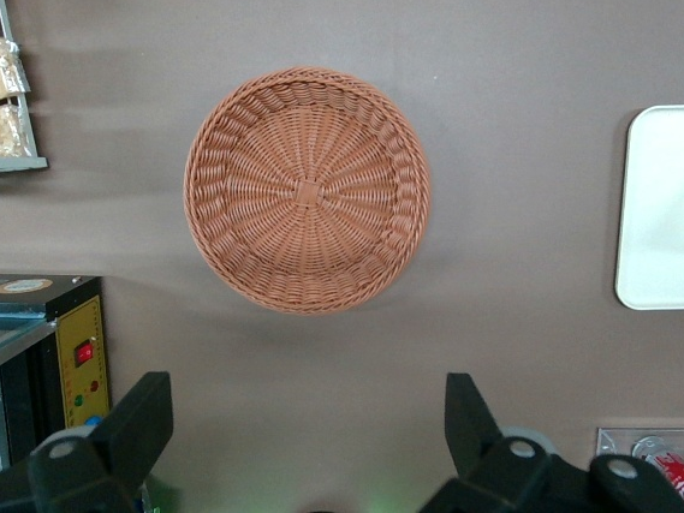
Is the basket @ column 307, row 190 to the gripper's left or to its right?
Left, that's it.
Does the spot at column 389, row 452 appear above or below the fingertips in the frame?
The spot at column 389, row 452 appears below the fingertips in the frame.
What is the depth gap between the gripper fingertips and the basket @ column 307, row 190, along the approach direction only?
Roughly 0.440 m.
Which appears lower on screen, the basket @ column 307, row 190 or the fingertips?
The fingertips are lower in the image.
